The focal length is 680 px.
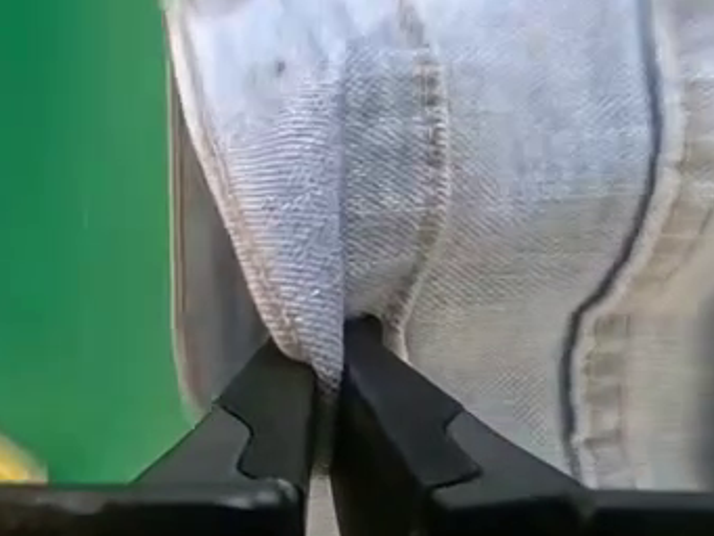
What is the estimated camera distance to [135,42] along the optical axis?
0.803ft

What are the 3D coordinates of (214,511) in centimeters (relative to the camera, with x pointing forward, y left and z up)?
(3.5, 0.8, -1.3)

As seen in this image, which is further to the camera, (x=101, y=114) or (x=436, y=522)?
(x=101, y=114)

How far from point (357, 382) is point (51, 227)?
22.1 centimetres

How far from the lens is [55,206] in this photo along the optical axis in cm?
26.3

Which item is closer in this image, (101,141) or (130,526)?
(130,526)

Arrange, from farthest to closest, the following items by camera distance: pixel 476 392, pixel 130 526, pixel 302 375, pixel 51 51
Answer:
pixel 51 51
pixel 476 392
pixel 302 375
pixel 130 526

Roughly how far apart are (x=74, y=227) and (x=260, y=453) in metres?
0.23

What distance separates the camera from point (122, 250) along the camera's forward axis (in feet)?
0.86

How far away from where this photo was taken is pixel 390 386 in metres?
0.08

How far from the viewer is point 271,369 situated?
0.09 metres

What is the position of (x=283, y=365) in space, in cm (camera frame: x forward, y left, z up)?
(9.0, 1.0, -1.3)

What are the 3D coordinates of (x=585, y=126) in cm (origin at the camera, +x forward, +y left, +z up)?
(12.7, -4.0, 2.5)

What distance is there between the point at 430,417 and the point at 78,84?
0.23 meters

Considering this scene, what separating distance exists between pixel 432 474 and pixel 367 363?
1.08 inches

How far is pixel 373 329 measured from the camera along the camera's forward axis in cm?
10.7

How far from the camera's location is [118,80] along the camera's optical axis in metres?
0.25

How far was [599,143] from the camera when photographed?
0.418ft

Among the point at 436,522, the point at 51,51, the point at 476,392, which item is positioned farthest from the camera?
the point at 51,51

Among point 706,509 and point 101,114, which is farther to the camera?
point 101,114

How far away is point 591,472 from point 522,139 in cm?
6.9

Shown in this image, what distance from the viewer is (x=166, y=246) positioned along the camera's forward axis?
10.05 inches

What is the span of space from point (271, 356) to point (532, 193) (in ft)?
0.19
